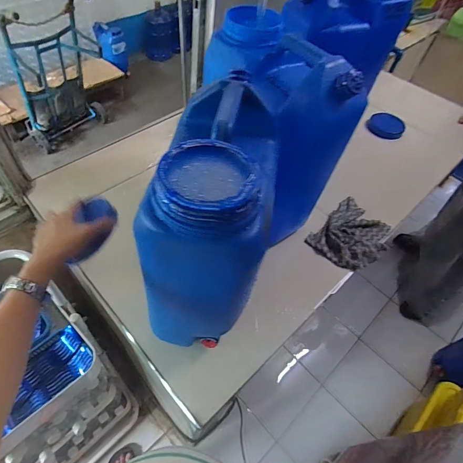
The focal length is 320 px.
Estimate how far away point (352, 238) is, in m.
0.818
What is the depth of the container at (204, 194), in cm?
52.1
